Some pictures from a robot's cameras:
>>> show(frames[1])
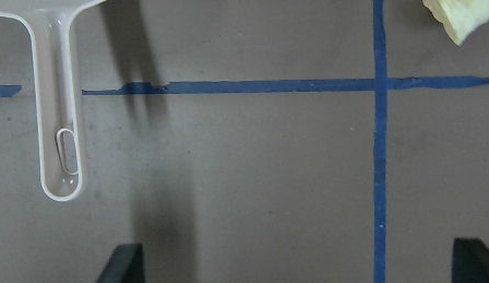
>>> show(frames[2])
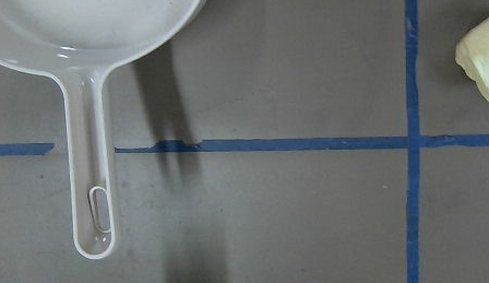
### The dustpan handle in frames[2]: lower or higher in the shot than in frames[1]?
Lower

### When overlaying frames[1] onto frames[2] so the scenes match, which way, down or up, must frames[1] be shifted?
Down

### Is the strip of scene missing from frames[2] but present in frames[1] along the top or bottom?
Bottom

